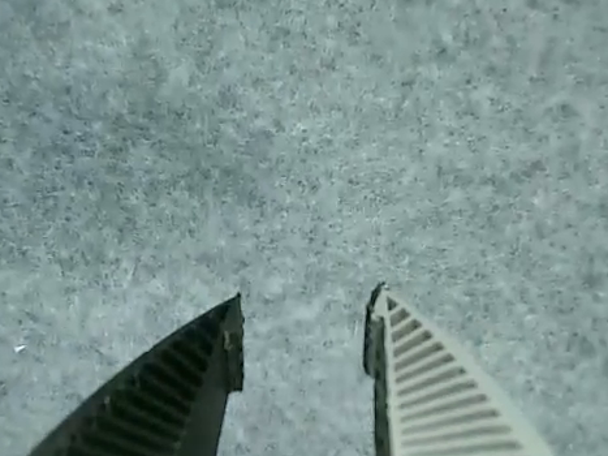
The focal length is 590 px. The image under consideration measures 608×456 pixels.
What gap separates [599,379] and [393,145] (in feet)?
0.286

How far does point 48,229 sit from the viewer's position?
0.174 m

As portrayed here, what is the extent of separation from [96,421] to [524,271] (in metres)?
0.123

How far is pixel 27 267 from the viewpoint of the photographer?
17.5 cm

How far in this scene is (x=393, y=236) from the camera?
17.0cm

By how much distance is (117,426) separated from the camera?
9.1 cm

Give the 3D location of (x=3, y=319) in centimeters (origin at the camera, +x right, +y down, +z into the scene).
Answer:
(-9.2, 2.8, 17.6)

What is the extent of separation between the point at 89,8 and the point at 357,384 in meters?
0.134

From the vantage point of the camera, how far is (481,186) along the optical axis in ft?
0.551

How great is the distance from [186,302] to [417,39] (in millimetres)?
100

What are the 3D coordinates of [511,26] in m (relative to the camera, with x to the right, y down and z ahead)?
(0.057, -0.055, 0.165)

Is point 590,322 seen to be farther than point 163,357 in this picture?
Yes

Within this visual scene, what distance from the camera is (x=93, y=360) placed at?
6.87 inches

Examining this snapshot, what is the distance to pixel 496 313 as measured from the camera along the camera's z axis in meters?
0.170

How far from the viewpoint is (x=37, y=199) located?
0.570 ft

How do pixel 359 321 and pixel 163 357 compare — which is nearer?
pixel 163 357

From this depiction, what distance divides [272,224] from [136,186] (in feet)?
0.139

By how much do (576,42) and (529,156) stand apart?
0.033 meters

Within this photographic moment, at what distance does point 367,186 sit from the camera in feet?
0.555

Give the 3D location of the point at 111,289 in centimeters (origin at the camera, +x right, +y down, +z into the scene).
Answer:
(-5.8, 1.9, 17.4)

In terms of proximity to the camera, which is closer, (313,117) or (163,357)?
(163,357)
